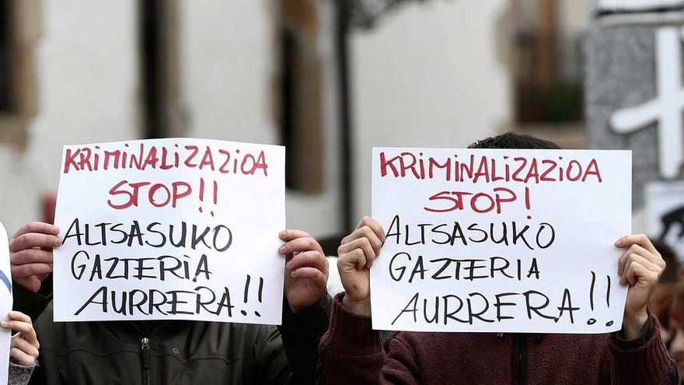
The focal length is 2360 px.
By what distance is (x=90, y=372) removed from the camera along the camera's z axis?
18.1 ft

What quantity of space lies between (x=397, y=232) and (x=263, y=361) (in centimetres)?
47

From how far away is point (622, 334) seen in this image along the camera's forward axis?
5336 mm

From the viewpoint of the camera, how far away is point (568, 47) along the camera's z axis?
82.0 feet

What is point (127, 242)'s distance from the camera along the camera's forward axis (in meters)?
5.68

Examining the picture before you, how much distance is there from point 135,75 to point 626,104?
8079 millimetres

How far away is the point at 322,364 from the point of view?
5430 mm

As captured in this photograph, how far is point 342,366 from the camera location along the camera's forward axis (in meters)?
5.33

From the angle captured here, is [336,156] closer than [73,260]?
No

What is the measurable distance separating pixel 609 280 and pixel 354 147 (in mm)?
18892

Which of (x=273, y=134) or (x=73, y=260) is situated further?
(x=273, y=134)

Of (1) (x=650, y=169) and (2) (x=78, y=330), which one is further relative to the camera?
(1) (x=650, y=169)

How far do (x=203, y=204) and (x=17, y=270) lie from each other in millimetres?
476

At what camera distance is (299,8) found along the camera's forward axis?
23.9 meters

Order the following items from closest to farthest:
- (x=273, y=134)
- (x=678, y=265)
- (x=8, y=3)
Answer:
1. (x=678, y=265)
2. (x=8, y=3)
3. (x=273, y=134)

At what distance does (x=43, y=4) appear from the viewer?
1601cm

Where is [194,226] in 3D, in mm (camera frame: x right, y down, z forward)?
(-354, 82, 5667)

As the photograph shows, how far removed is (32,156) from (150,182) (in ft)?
33.2

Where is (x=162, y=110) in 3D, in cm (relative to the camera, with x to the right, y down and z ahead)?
(-148, -67, 1937)

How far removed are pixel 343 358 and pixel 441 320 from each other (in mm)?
308

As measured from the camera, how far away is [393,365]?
18.5ft

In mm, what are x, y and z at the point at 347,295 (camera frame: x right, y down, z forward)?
(13, 238, 5437)

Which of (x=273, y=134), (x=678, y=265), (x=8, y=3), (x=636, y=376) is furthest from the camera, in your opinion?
(x=273, y=134)
